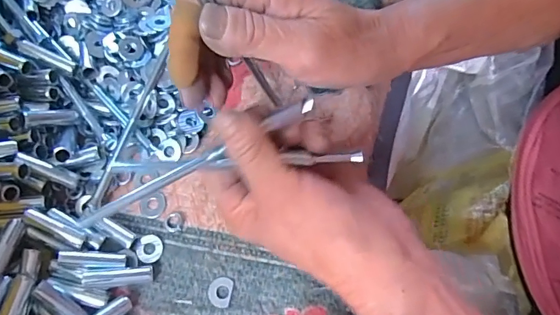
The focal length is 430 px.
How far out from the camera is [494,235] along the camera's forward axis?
1.498ft

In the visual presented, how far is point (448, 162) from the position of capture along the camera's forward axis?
566 mm

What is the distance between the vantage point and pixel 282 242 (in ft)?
0.711

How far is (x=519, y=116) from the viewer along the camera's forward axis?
44.7cm

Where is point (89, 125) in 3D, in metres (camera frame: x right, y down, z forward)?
(-0.142, -0.023, 0.305)

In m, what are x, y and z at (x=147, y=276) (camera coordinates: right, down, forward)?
(-0.086, 0.077, 0.270)

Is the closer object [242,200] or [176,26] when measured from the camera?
[176,26]

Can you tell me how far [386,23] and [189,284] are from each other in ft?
0.649

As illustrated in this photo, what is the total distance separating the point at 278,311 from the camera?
10.44 inches

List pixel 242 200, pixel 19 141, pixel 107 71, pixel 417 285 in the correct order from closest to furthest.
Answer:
1. pixel 417 285
2. pixel 242 200
3. pixel 19 141
4. pixel 107 71

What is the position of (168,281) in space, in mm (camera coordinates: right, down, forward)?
(-74, 82, 277)

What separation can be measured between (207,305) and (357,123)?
0.163 m

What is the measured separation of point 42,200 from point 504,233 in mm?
420

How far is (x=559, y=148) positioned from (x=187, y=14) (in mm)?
280

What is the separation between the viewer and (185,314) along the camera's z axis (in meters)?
0.269

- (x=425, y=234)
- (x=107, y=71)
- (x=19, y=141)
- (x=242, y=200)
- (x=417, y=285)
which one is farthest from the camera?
(x=425, y=234)

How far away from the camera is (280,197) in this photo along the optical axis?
20.9 centimetres

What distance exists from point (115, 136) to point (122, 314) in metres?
0.125

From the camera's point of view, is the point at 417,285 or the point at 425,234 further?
the point at 425,234

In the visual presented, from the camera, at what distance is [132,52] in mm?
312

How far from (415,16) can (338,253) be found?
14.4 cm

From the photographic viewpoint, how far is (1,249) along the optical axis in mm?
249

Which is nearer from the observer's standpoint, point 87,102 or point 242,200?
point 242,200
